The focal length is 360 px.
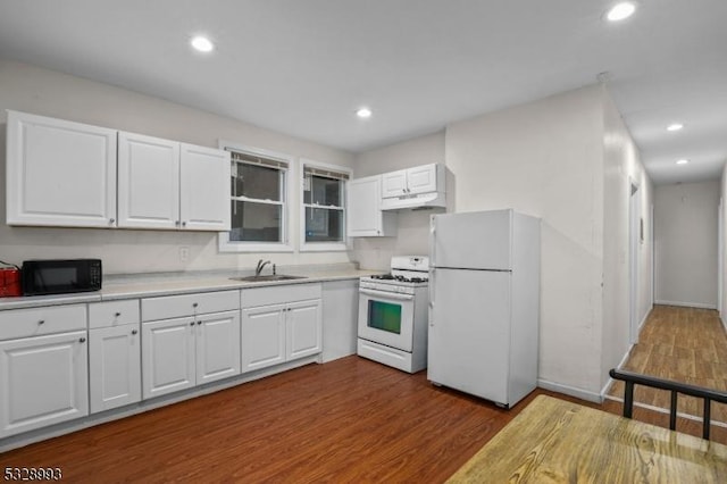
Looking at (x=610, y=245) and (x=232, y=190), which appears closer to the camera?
(x=610, y=245)

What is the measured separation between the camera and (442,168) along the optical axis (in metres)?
3.91

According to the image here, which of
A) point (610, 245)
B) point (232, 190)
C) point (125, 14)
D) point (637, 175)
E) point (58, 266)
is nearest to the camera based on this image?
point (125, 14)

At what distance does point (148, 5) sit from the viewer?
202 cm

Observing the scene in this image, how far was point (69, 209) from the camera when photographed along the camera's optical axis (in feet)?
8.48

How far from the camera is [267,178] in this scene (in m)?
4.28

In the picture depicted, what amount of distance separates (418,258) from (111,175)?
9.96 feet

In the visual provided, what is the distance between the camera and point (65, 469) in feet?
6.67

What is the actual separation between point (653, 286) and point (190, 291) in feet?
29.1

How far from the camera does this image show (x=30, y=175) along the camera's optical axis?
2438 millimetres

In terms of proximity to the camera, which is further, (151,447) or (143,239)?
(143,239)

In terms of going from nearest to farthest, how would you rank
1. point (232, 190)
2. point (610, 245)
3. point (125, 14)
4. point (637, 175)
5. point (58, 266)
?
point (125, 14), point (58, 266), point (610, 245), point (232, 190), point (637, 175)

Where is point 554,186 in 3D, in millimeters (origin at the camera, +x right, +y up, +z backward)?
(1682, 484, -3131)

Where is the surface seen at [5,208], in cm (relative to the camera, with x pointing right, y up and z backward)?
(-257, 24, -255)

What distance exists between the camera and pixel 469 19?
6.97 ft

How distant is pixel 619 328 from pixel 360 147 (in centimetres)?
365

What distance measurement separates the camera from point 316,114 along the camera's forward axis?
3.68 meters

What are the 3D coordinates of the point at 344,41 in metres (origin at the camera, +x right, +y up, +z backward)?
(-0.12, 1.34, -2.37)

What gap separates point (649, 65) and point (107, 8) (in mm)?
3614

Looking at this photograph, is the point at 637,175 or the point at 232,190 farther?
the point at 637,175

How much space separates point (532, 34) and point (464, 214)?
1338 millimetres

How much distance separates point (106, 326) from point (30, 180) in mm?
1125

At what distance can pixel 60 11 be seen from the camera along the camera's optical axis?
2.07m
